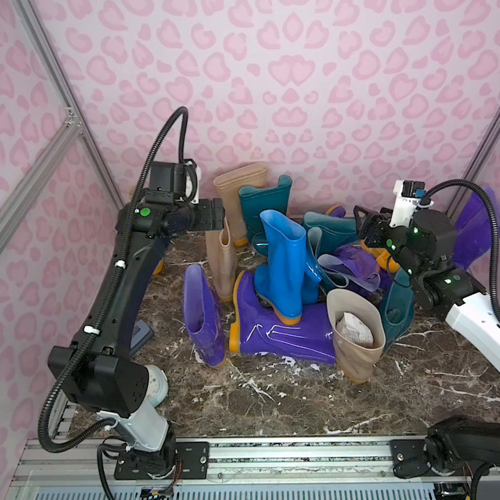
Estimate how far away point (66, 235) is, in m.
0.95
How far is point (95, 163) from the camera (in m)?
1.05
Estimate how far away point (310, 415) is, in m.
0.81
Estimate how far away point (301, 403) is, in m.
0.83
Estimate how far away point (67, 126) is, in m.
0.91
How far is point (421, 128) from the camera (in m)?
1.01
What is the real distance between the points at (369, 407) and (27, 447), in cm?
80.6
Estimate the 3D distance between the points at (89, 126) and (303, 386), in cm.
94.5
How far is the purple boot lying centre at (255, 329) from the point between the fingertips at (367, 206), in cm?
41.6
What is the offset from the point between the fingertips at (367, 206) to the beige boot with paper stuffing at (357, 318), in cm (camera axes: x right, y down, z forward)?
-2.3, 24.7, -0.1
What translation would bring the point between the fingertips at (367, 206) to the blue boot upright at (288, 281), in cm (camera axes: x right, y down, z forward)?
-17.3, 17.1, 6.2
